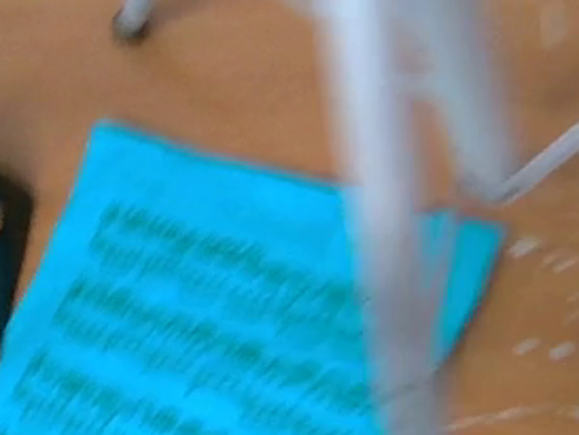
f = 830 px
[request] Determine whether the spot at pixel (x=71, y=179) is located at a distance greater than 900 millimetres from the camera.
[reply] no
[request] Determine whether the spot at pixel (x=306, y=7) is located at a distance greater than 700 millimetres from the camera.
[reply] no
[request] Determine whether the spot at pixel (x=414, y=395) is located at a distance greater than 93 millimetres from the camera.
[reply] yes
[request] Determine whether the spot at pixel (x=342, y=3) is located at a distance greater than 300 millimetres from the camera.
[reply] no
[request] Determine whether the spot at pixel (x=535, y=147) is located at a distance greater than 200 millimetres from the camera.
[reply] yes
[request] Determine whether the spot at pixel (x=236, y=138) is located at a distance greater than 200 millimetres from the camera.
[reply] yes
